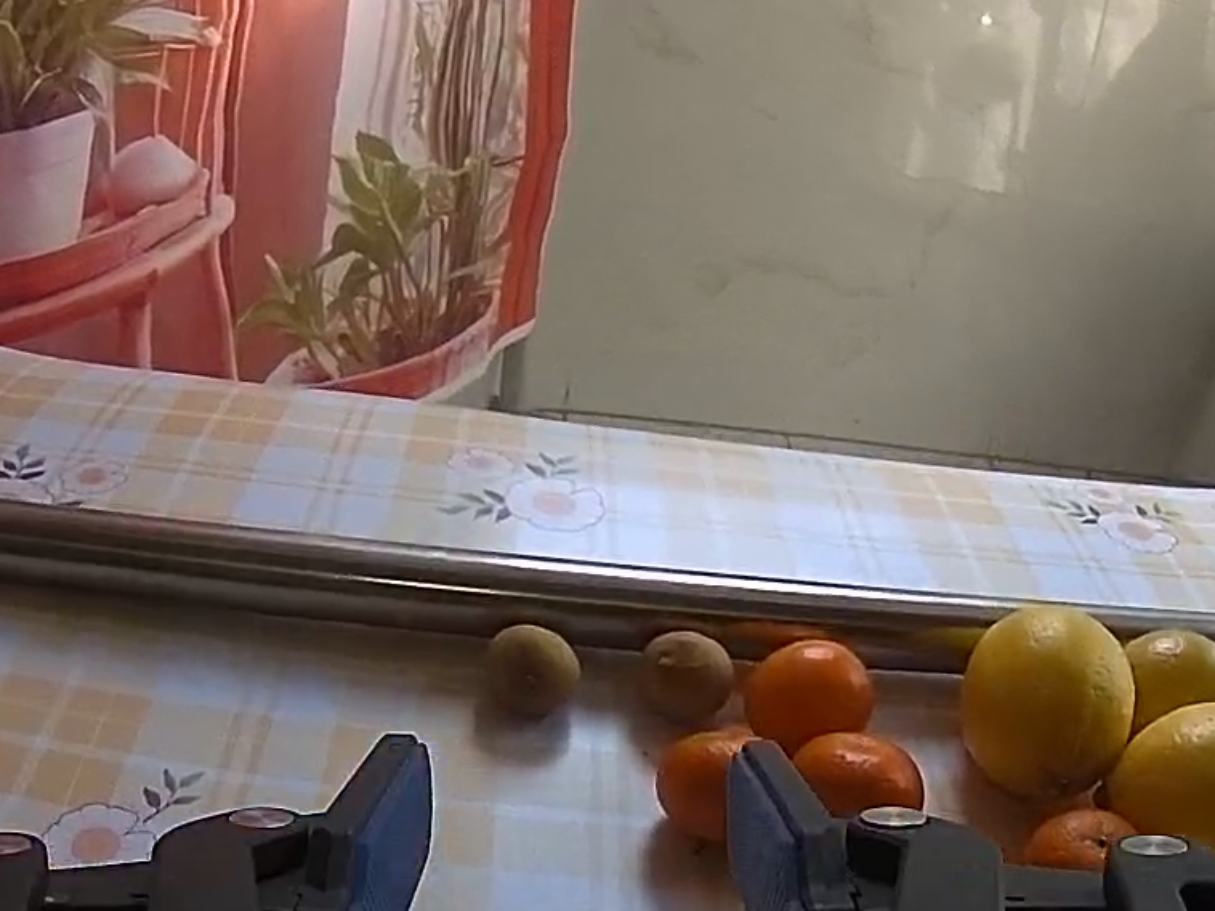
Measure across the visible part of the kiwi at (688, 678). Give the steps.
Real span: about 2.9 cm
Edge pixels: (643, 656), (729, 699)
Span in pixels = sqrt((729 - 643)^2 + (699 - 656)^2) = 96 px
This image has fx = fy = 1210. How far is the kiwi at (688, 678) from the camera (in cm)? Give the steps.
Distance = focal length * real span / span in pixels = 1210 * 2.9 / 96 = 36.6 cm
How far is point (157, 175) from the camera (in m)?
0.761
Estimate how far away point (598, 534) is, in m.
0.450
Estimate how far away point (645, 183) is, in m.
1.410
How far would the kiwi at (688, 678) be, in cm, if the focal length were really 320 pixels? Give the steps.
Distance = focal length * real span / span in pixels = 320 * 2.9 / 96 = 9.7 cm
